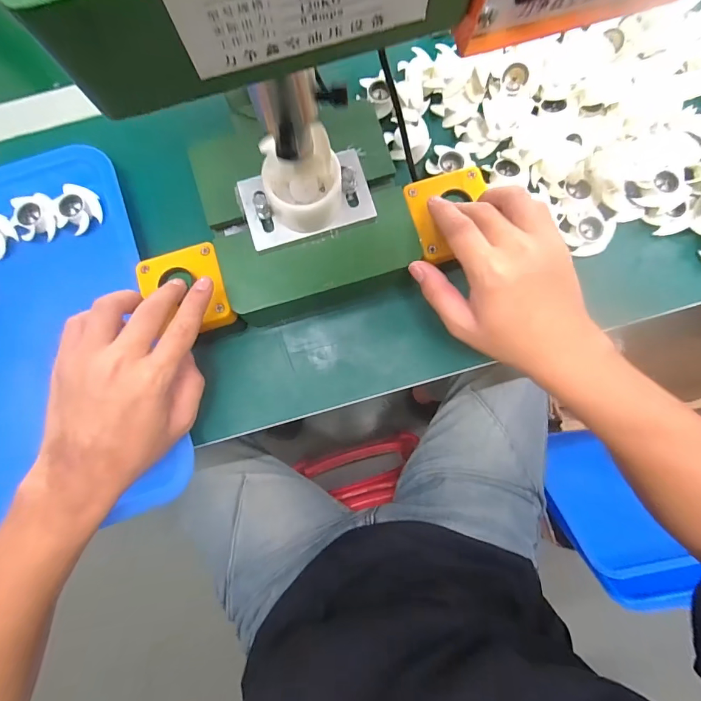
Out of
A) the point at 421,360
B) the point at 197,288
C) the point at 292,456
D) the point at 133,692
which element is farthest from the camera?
the point at 292,456

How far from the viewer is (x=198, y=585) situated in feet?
1.800

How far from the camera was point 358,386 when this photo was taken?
37.6 cm

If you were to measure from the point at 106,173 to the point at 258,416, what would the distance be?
0.854ft

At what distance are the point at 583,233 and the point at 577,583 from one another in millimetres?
604

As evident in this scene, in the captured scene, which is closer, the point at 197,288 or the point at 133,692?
the point at 197,288

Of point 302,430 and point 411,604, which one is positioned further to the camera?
point 302,430

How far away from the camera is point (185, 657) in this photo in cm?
51.5

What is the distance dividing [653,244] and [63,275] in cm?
57.6

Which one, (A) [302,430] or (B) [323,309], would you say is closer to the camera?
(B) [323,309]

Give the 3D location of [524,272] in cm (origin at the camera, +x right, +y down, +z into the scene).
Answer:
(11.3, -5.1, 26.8)

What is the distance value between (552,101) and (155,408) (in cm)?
43.7

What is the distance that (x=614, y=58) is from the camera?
38.4cm

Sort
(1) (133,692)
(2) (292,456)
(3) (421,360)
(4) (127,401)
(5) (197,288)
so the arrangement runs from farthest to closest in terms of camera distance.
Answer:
(2) (292,456)
(1) (133,692)
(3) (421,360)
(5) (197,288)
(4) (127,401)

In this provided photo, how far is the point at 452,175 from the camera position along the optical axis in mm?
338

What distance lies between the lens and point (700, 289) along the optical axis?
39.5 centimetres

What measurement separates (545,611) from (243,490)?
0.376 m

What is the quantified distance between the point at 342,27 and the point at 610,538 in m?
0.850

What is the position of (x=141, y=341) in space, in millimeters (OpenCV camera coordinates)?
(-141, -6, 272)

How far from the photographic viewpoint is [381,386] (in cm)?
37.6

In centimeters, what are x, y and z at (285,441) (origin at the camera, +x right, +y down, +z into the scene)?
(-17.4, 24.2, 109.4)

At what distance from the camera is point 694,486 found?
283mm

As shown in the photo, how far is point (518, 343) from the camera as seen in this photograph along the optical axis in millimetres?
278
